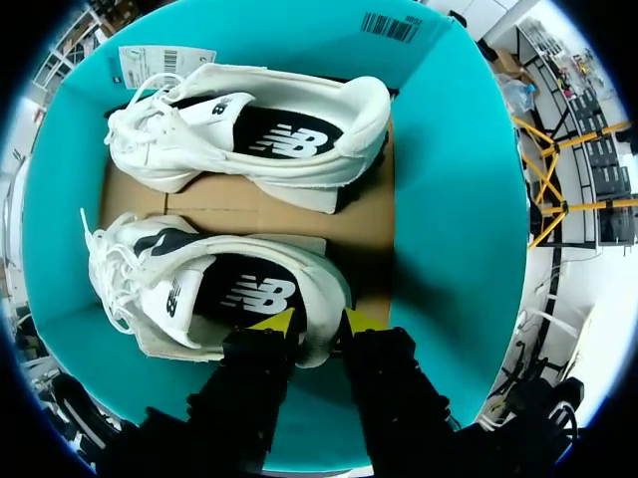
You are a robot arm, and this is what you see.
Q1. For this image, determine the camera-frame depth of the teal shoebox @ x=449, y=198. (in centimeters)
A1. 11.8 cm

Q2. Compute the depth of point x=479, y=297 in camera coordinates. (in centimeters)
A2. 8.6 cm

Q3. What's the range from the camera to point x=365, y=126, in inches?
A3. 3.8 in

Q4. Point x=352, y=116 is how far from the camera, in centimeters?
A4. 13.4 cm

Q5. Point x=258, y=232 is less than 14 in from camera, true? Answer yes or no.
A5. yes

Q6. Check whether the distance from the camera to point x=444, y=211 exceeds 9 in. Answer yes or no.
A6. no

